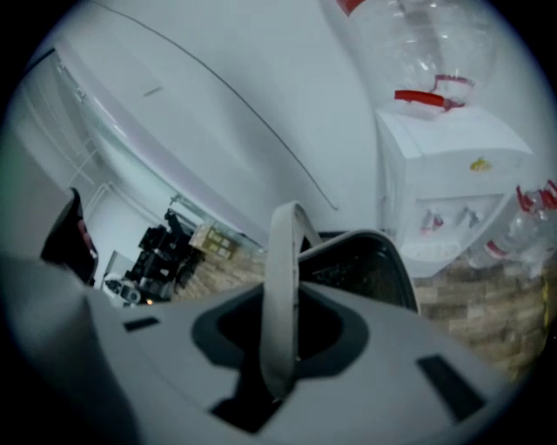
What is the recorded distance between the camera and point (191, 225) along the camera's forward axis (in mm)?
2413

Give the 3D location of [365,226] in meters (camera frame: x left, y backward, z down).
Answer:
(-0.528, -0.726, 0.036)

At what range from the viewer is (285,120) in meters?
0.388

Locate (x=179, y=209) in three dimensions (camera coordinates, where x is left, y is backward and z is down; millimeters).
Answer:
(1672, -1868, -178)

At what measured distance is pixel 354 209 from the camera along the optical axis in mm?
650

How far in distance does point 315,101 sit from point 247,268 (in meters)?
1.461

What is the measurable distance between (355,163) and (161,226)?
3.463 m

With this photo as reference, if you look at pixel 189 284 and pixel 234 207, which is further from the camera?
pixel 189 284

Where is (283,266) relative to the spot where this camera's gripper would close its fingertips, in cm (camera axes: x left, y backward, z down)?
(-0.9, 0.6, -1.7)

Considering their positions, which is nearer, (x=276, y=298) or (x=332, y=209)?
(x=276, y=298)

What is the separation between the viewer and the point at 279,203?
82.7cm

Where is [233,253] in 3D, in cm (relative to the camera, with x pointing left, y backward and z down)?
(62.4, -167.3, 44.0)

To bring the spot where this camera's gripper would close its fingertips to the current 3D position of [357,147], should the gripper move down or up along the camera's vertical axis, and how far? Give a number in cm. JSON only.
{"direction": "up", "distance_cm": 30.9}

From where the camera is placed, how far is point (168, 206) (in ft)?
6.421

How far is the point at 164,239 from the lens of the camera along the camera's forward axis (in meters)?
2.304

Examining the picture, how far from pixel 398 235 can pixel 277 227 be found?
0.375 meters

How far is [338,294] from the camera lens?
0.076 metres

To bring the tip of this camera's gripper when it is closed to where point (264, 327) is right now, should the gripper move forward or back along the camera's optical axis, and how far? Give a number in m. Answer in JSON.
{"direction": "back", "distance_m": 0.025}

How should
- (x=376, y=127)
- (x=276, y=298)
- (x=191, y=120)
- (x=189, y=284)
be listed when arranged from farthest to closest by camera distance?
1. (x=189, y=284)
2. (x=191, y=120)
3. (x=376, y=127)
4. (x=276, y=298)

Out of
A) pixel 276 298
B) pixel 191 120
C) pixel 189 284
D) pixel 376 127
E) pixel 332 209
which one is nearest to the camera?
pixel 276 298

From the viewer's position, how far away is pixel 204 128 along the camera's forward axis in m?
0.478

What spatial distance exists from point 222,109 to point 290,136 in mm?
292

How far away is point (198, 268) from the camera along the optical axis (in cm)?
205.5

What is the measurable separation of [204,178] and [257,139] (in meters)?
0.276

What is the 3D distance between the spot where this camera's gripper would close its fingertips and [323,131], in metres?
0.477

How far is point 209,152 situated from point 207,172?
0.100 m

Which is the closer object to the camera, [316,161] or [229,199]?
[316,161]
